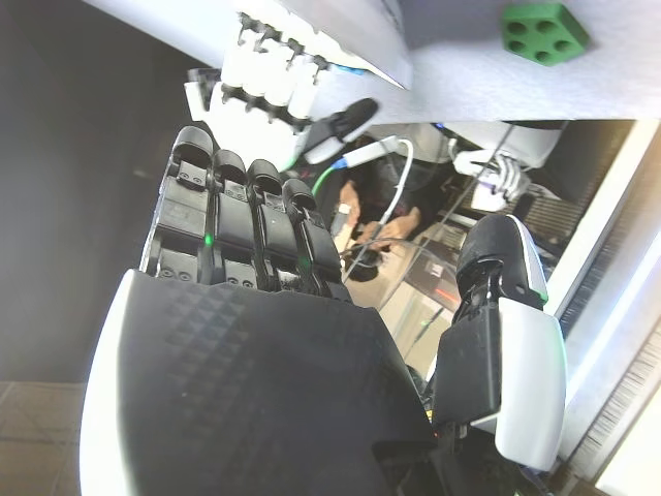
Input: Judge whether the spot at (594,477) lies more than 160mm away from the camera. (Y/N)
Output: Y
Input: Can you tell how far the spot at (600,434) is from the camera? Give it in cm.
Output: Estimated at 40.2cm.
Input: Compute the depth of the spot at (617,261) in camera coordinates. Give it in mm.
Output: 440mm from the camera.
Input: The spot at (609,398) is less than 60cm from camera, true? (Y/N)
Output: Y
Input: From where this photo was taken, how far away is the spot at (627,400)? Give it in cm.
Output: Close to 39.4cm.
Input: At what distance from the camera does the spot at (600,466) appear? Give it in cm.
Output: Looks like 39.4cm.
